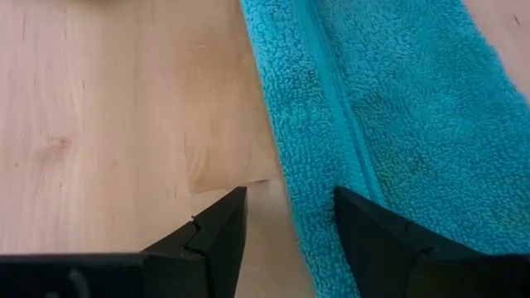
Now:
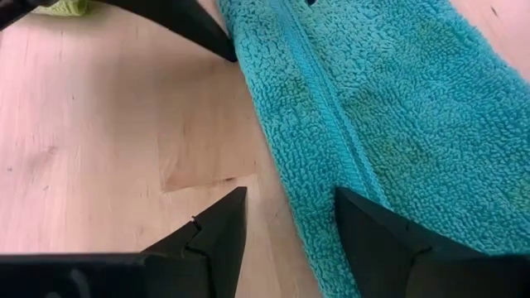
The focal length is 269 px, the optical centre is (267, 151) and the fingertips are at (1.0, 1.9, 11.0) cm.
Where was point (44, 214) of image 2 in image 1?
[59, 214]
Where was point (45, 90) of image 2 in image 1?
[51, 74]
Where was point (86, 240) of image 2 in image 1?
[109, 241]
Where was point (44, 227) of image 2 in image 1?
[61, 226]
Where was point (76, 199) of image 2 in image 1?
[95, 198]
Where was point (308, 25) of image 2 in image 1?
[326, 18]
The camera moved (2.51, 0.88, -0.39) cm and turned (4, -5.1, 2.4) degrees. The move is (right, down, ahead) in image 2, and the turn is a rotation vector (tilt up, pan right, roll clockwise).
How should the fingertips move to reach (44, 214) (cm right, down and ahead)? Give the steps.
In image 1: (59, 214)
Lens distortion: small
With the camera's turn undone = (59, 214) rotated by (-4, 5.1, -2.4) degrees = (94, 238)
Shift in x = 94 − 44 = 50 px
Pixels from centre = 94 − 267 = -173 px
Depth = (focal length × move right − pixels from centre × move ahead) / shift = (269 × 2.51 − (-173) × (-0.39)) / 50 = (675.19 − 67.47) / 50 = 607.72 / 50 = 12.2 cm
Right of the camera ≈ -10.3 cm
Down from the camera ≈ 2.9 cm
From the fingertips = (right, down, depth) − fingertips = (-10.3, 2.9, 12.2) − (1.0, 1.9, 11.0) = (-11.3, 1.0, 1.2) cm
Between the fingers? no
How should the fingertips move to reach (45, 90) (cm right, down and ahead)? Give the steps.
In image 1: (51, 74)
Lens distortion: small
With the camera's turn undone = (51, 74) rotated by (-4, 5.1, -2.4) degrees = (88, 106)
Shift in x = 88 − 45 = 43 px
Pixels from centre = 88 − 267 = -179 px
Depth = (focal length × move right − pixels from centre × move ahead) / shift = (269 × 2.51 − (-179) × (-0.39)) / 43 = (675.19 − 69.81) / 43 = 605.38 / 43 = 14.1 cm
Right of the camera ≈ -11.8 cm
Down from the camera ≈ -3.2 cm
From the fingertips = (right, down, depth) − fingertips = (-11.8, -3.2, 14.1) − (1.0, 1.9, 11.0) = (-12.8, -5.1, 3.1) cm
Between the fingers? no
